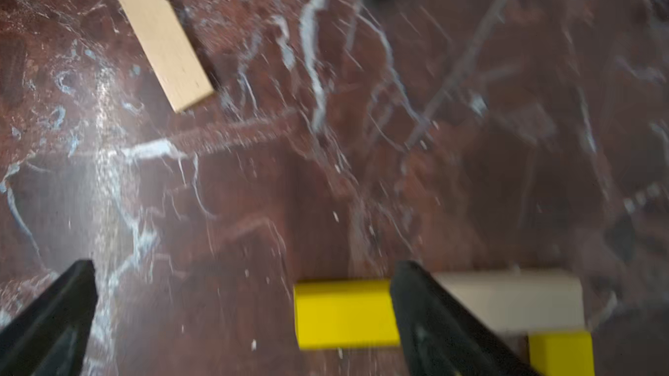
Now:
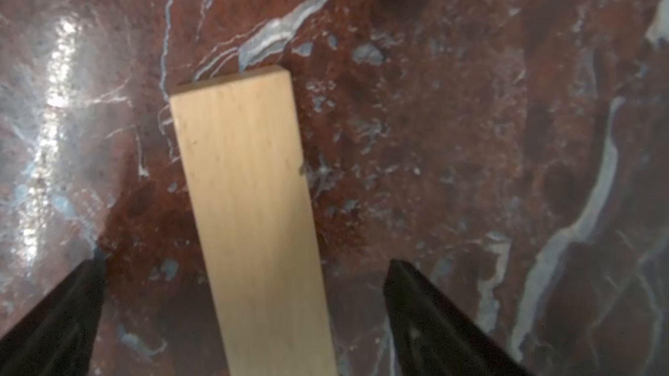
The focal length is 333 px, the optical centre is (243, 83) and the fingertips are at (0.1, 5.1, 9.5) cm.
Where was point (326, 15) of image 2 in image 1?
out of view
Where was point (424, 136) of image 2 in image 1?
out of view
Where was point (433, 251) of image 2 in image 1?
[248, 31]
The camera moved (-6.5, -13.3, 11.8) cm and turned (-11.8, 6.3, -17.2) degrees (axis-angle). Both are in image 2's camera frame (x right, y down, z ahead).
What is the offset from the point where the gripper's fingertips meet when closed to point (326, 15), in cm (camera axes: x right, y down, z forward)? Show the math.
Same point in image 1: out of view, so can't triangulate
Depth ≈ 9.2 cm
Right of the camera ≈ 2.3 cm
Down from the camera ≈ -1.7 cm
From the fingertips = (right, down, depth) − fingertips = (2.3, -1.7, 9.2) − (0.1, 5.1, 9.5) = (2.2, -6.8, -0.3) cm
Between the fingers? no
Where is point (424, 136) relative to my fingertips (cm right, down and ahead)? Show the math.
Same point in image 1: out of view, so can't triangulate
Depth ≈ 10.0 cm
Right of the camera = (x − centre x) × depth / focal length = (424 − 243) × 10.0 / 333 = 5.4 cm
Down from the camera = (y − centre y) × depth / focal length = (136 − 83) × 10.0 / 333 = 1.6 cm
From the fingertips = (right, down, depth) − fingertips = (5.4, 1.6, 10.0) − (0.1, 5.1, 9.5) = (5.3, -3.5, 0.5) cm
Between the fingers? no
